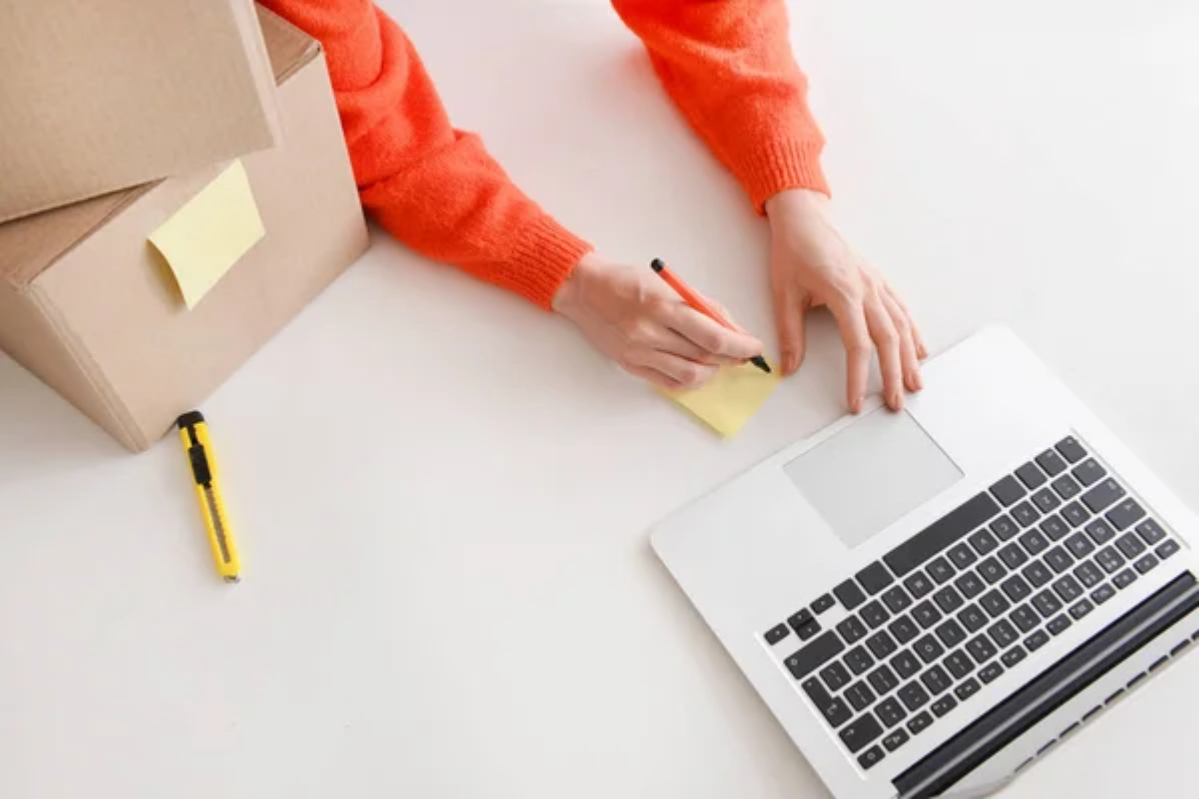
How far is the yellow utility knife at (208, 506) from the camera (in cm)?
72.3
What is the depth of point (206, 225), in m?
0.66
